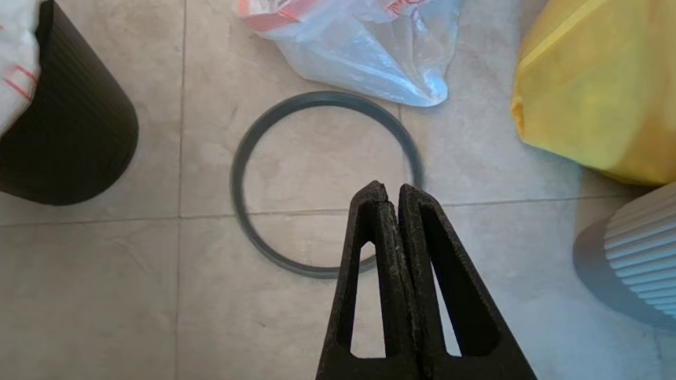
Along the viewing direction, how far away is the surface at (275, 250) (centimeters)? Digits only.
66.3
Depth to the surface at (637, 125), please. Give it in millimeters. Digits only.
528
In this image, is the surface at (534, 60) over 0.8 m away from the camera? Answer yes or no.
no
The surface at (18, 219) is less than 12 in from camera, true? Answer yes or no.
no
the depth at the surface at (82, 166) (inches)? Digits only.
24.6
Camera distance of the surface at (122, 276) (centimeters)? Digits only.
66.0
